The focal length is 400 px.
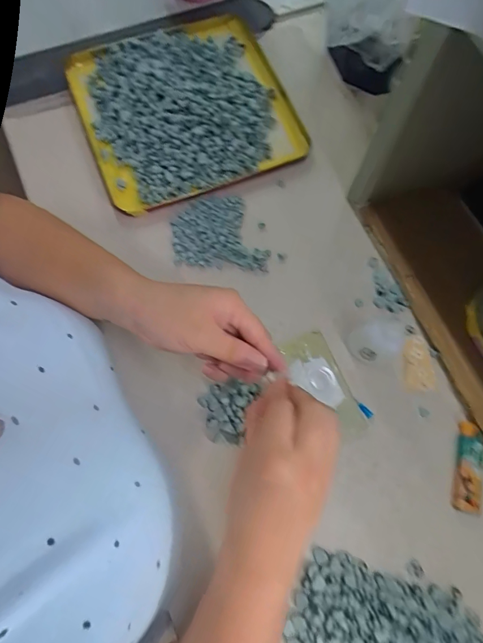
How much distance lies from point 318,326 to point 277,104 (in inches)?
11.56

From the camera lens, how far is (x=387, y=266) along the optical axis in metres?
0.437

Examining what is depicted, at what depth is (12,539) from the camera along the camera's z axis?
20.2 cm

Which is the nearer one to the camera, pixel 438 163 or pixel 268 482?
pixel 268 482

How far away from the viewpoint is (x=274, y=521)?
0.818 feet

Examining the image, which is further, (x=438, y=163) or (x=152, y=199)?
(x=438, y=163)

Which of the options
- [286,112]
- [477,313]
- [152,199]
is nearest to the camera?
[477,313]

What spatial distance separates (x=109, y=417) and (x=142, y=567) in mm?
105

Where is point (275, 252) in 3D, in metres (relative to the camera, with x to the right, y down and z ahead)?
(0.037, -0.075, 0.441)

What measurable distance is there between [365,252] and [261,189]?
139 mm

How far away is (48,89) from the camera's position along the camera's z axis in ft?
1.672

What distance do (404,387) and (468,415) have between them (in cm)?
6.4

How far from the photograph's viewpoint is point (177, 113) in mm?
462

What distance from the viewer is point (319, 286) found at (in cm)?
43.2

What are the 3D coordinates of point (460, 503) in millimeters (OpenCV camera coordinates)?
(198, 165, 363)

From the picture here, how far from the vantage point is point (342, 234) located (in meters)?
0.447

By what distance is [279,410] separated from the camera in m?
0.265

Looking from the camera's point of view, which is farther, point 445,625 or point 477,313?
point 477,313

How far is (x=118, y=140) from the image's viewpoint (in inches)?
18.51

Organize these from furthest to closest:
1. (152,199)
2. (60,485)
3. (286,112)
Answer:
(286,112) → (152,199) → (60,485)

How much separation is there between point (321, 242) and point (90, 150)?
0.959ft

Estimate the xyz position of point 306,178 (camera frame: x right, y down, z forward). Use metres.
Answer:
(0.077, -0.170, 0.477)
